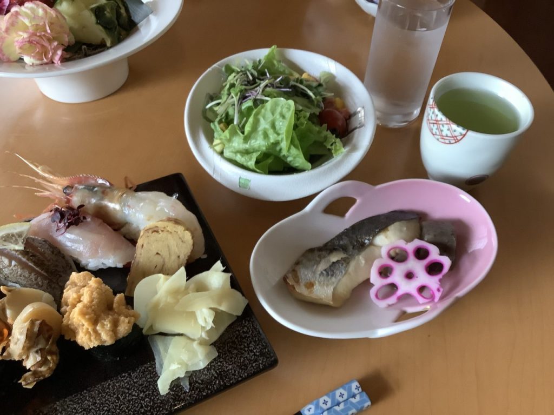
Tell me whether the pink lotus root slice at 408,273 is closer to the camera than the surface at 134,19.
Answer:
Yes.
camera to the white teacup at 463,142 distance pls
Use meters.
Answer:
0.517 meters.
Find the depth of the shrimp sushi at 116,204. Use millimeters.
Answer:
540 millimeters.
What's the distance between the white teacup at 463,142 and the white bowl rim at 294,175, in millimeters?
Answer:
124 millimeters.
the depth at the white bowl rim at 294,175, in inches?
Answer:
20.9 inches.
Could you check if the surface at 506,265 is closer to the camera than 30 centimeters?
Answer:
No.
